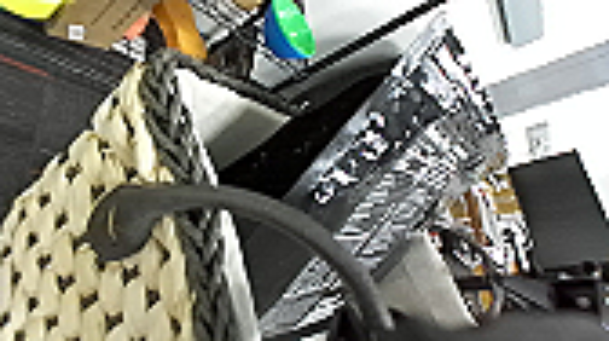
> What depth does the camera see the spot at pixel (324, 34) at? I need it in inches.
Roughly 49.6 inches.
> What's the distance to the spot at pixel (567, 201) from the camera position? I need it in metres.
The camera is 1.715 metres from the spot at pixel (567, 201).
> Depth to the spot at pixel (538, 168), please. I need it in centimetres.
That's 180.1 centimetres.
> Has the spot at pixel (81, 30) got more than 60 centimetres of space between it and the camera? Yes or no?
Yes
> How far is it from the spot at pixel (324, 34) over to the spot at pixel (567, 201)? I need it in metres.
About 1.557 metres.
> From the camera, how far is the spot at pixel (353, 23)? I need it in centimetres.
123.1 centimetres from the camera.
